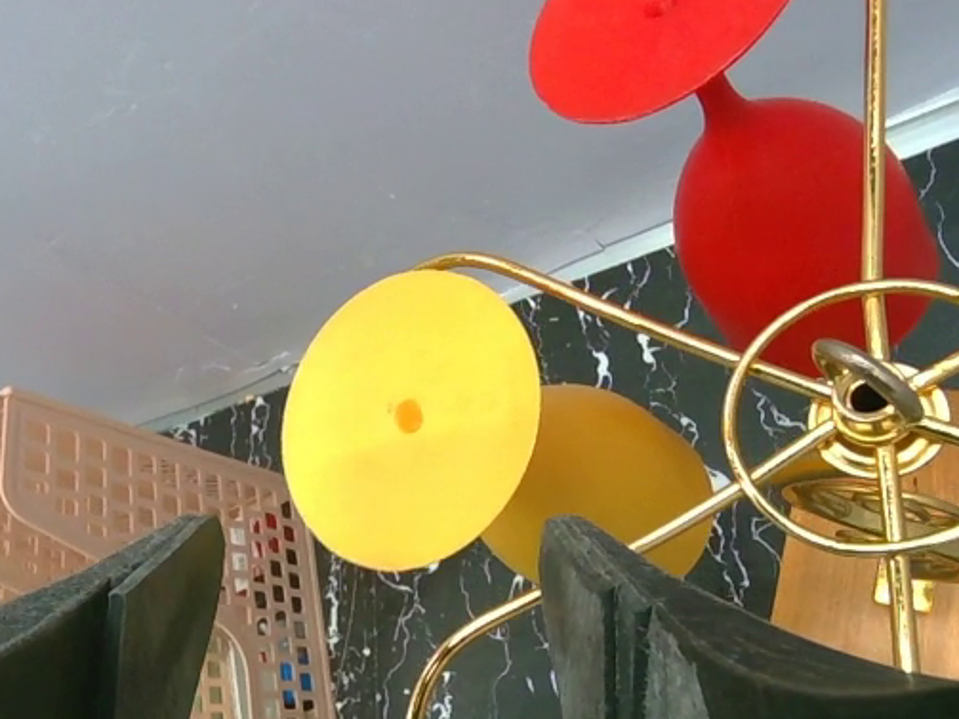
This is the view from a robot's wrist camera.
the red disc @ column 624, row 46 left-right relation to gripper - right
approach-axis distance from the gripper tips to the red disc @ column 624, row 46 - 0.116 m
